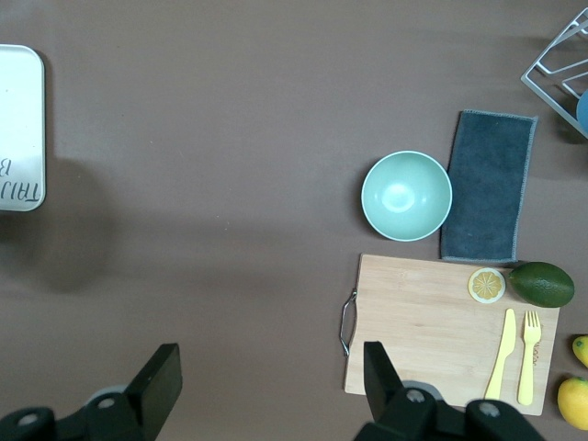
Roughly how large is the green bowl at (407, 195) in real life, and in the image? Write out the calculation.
Real span ≈ 13.5 cm
Edge pixels: (406, 151), (406, 241)
Span in the image = 241 − 151 = 90 px
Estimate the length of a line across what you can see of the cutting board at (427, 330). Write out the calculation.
Real span ≈ 32.4 cm
Edge pixels: (356, 322), (552, 346)
Span in the image = √((552 − 356)² + (346 − 322)²) = 197 px
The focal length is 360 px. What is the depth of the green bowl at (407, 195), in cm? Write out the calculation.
Depth = focal length × real span ÷ span in the image = 360 × 13.5 ÷ 90 = 54.0 cm
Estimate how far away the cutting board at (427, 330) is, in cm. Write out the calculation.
Depth = focal length × real span ÷ span in the image = 360 × 32.4 ÷ 197 = 59.2 cm
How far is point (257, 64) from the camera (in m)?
0.56
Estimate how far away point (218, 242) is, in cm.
58.9
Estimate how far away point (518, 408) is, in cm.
58.6
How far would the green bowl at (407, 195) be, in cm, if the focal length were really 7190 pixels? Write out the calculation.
Depth = focal length × real span ÷ span in the image = 7190 × 13.5 ÷ 90 = 1078.5 cm
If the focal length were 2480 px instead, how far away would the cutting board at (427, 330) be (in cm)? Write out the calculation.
Depth = focal length × real span ÷ span in the image = 2480 × 32.4 ÷ 197 = 407.9 cm
